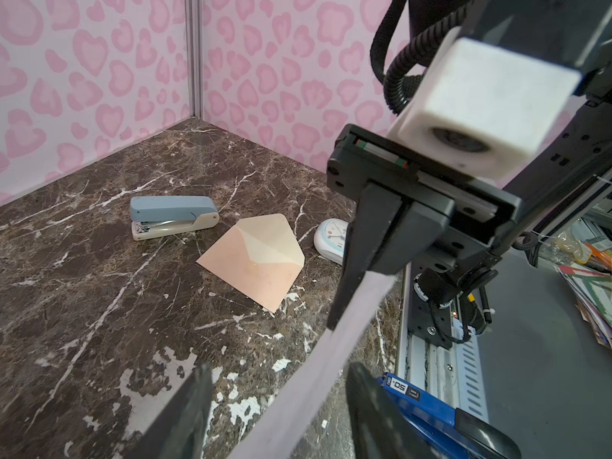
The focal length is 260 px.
**Question:** Need depth of the peach paper envelope located at (246, 273) from the camera. In metres, please. A rough figure will do.
**Answer:** 0.44

**Question:** How far from the camera would you say the spot at pixel (420, 89) is (metres)? A rough figure will do.
**Answer:** 0.08

**Question:** How far back from the spot at pixel (267, 438) is the spot at pixel (130, 256) along the optical axis (metres)? A rough figure will do.
**Answer:** 0.31

**Question:** The spot at pixel (434, 367) is how far from the camera (metres)? A rough figure will do.
**Answer:** 0.42

